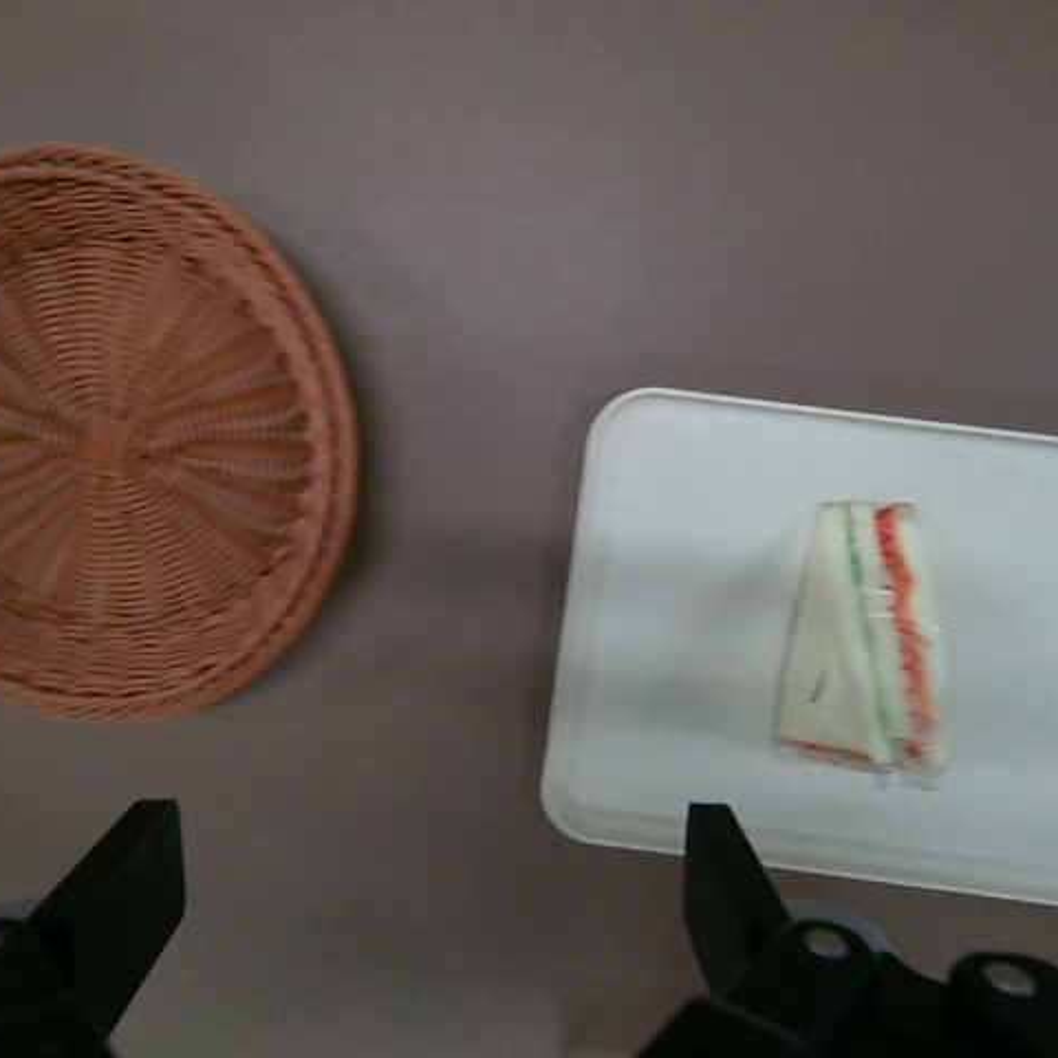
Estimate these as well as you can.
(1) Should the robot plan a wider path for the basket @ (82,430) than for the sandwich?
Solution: yes
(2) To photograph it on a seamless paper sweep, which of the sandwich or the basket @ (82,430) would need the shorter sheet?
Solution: the sandwich
